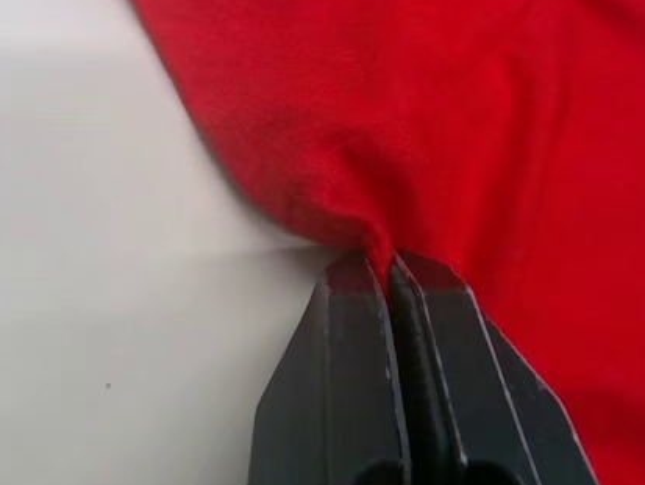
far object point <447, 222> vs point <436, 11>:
point <436, 11>
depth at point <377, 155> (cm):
10.2
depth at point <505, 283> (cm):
10.2
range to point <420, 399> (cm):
6.5
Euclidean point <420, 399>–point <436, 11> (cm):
10.0
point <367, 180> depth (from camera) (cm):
10.0
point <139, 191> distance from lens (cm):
10.2
